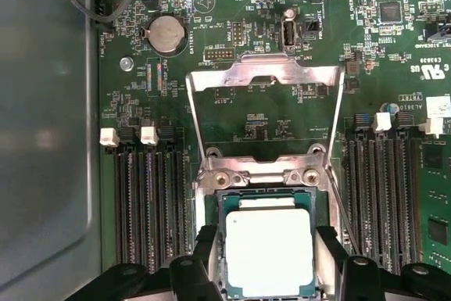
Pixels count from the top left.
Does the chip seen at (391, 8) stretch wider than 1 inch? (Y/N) N
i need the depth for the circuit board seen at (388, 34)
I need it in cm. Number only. 16.8
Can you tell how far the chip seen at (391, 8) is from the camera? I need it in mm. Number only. 168
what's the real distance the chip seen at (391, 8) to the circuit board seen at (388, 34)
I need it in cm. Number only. 1.5
